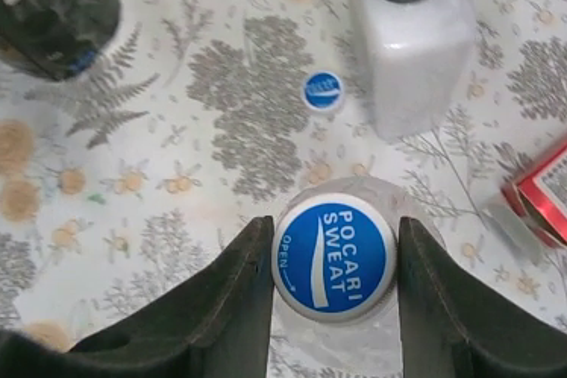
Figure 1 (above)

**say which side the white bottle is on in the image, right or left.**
right

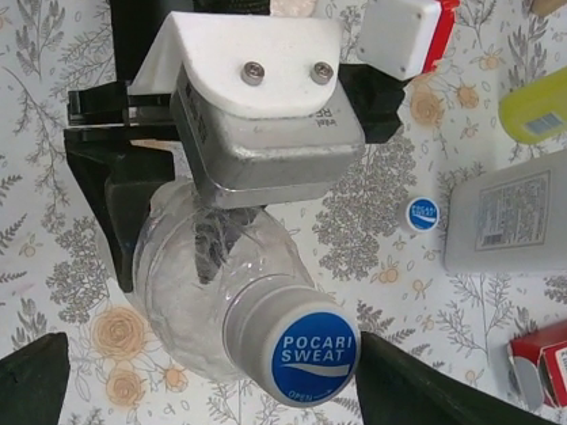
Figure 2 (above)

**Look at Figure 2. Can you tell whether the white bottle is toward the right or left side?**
right

